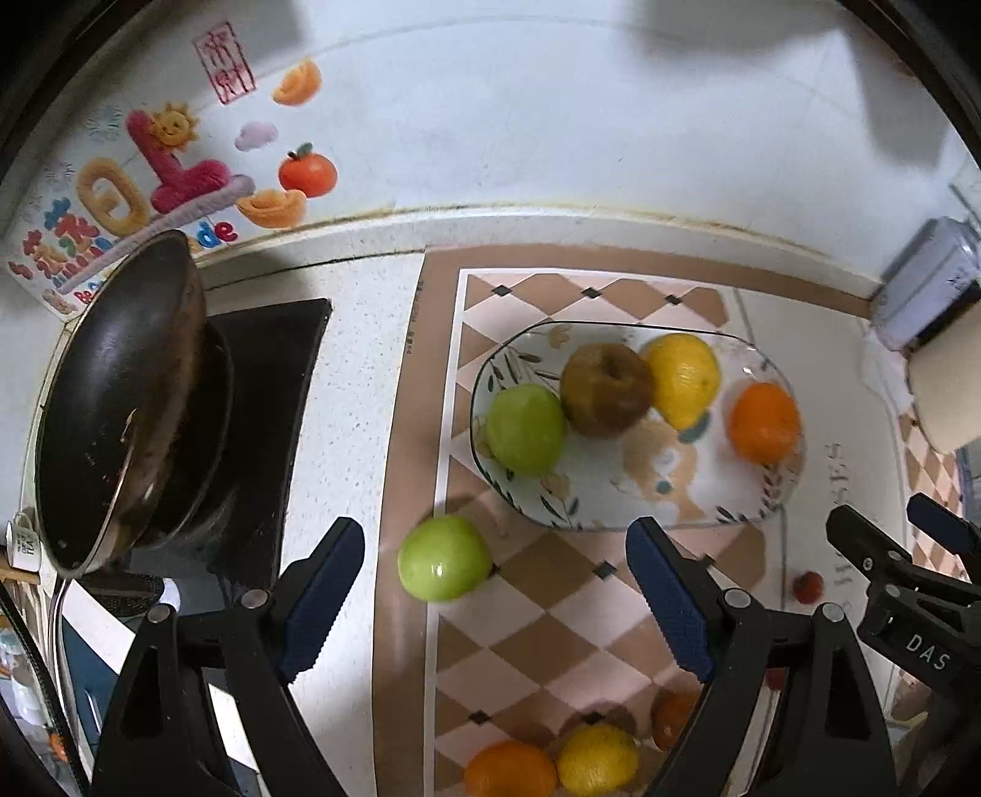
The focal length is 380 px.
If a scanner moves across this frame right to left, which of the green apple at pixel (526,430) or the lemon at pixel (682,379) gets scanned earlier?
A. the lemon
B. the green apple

A. the lemon

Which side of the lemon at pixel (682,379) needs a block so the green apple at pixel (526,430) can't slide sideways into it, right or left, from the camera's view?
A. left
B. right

A. left

